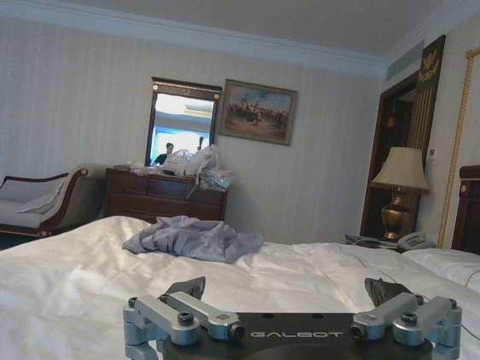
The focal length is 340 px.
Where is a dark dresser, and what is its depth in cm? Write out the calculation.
Position in the image: (148, 196)
Endpoints: (106, 192), (224, 206)
Apparent span = √((224 - 106)² + (206 - 192)²) = 119 px
True span ≈ 113.2 cm
Distance from the camera = focal length · true span / apparent span = 340 · 113.2 / 119 = 323.4 cm
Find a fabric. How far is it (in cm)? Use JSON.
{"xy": [211, 240], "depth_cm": 131.6}
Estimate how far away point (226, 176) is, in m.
3.357
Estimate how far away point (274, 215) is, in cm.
384.5
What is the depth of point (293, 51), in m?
3.724
